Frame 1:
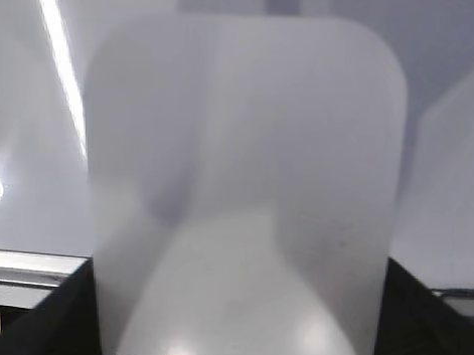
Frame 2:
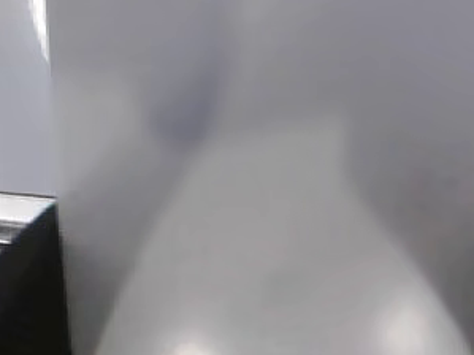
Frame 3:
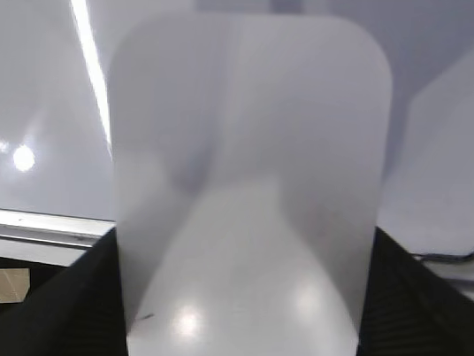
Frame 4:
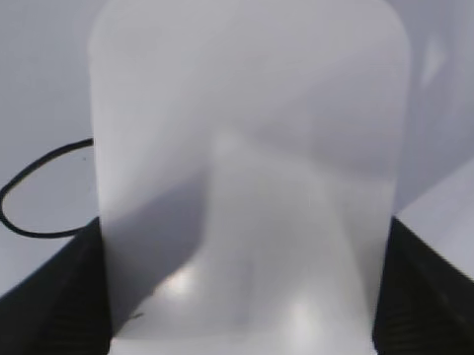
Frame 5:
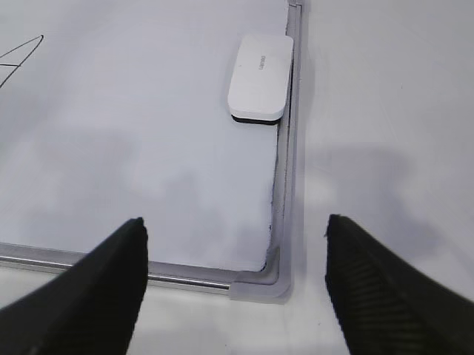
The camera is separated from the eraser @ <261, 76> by 39.3cm.
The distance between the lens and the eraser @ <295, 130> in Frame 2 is 9.4cm.
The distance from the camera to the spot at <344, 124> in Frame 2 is 9.4cm.
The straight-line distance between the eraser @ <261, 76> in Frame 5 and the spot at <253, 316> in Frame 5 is 24.0cm.
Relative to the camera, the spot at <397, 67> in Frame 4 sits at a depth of 8.9cm.
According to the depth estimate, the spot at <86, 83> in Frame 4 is 12.8cm from the camera.
